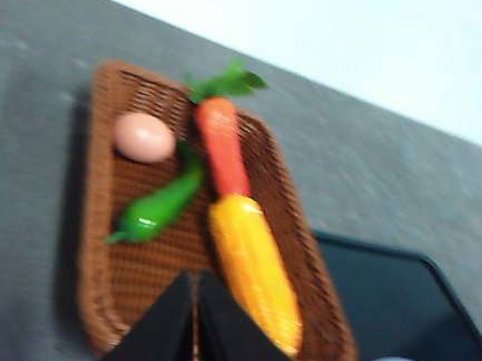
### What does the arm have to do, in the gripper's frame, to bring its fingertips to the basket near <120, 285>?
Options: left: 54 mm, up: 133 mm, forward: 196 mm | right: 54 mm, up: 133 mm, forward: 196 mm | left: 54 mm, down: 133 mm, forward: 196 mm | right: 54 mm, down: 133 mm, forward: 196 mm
left: 54 mm, down: 133 mm, forward: 196 mm

